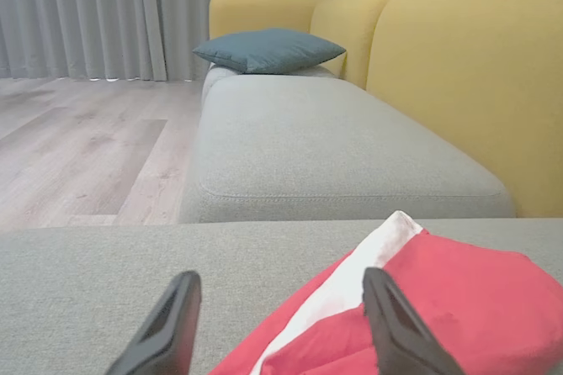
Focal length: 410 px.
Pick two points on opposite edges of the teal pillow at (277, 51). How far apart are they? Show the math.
Actual span: about 65.4 cm
Edges: (193, 51), (345, 51)
Span in the image = 345 - 193 = 152 px
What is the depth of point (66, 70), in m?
3.418
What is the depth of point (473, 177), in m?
0.701
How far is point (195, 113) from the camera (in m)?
2.487
